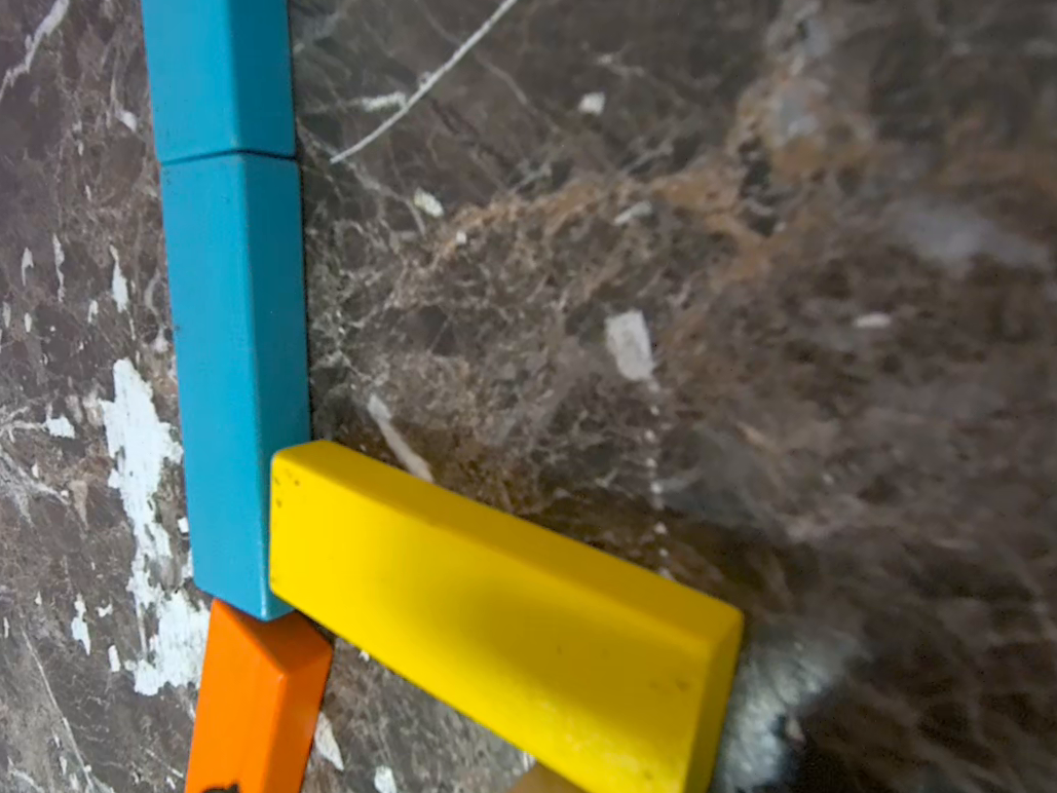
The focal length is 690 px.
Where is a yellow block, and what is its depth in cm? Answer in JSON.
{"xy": [570, 648], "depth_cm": 10.1}
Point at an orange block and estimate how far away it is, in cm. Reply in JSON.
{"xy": [262, 686], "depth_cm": 15.4}
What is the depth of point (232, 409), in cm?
14.3
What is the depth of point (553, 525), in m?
0.12
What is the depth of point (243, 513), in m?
0.15
